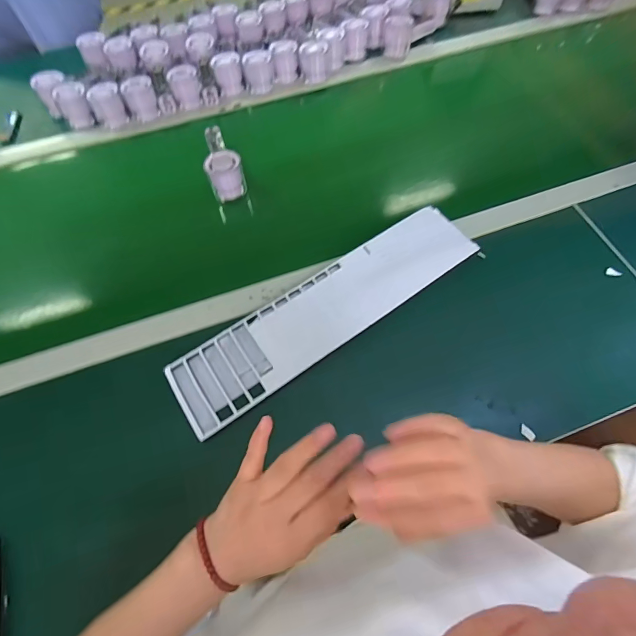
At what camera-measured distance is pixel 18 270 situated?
0.988 m

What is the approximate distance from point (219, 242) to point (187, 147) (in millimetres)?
210

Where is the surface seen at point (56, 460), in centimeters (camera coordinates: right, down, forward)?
(-33.4, 18.1, 49.3)

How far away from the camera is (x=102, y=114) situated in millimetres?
710

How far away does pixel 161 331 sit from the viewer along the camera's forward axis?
54.0 cm

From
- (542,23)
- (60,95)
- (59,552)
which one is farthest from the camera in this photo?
(542,23)

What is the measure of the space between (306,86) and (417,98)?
339mm

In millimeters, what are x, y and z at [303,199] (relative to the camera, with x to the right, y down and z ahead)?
(-33, -266, 870)

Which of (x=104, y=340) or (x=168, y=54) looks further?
(x=168, y=54)

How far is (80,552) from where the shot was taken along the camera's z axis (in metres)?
0.482

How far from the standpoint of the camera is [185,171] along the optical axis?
2.734ft

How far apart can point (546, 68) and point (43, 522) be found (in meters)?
1.403

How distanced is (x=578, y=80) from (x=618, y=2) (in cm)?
16.5

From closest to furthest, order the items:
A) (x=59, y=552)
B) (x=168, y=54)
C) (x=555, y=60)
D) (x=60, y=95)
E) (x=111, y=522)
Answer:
(x=59, y=552)
(x=111, y=522)
(x=60, y=95)
(x=168, y=54)
(x=555, y=60)

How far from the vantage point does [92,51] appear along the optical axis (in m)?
0.778

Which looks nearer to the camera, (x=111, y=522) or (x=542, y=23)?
(x=111, y=522)

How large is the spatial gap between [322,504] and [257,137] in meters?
0.720

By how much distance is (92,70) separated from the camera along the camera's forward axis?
78.3 centimetres

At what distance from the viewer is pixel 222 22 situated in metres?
0.816

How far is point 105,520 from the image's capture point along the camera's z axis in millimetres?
523

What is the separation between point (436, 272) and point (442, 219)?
0.097m

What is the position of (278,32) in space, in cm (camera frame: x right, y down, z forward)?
(-8.5, -61.9, 83.7)

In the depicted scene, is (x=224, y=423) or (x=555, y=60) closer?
(x=224, y=423)
